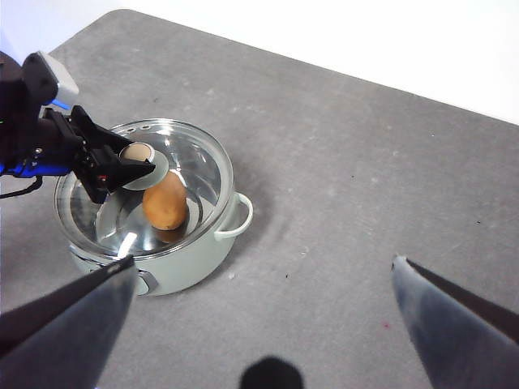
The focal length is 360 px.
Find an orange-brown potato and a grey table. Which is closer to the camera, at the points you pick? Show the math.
Orange-brown potato: pixel (165, 203), depth ≈ 52.4 cm
Grey table: pixel (365, 179), depth ≈ 68.2 cm
Depths: 52.4 < 68.2
Closer: orange-brown potato
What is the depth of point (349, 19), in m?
0.770
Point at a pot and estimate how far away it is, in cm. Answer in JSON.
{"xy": [182, 267], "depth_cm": 48.0}
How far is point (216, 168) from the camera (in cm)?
53.7
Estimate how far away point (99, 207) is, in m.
0.571
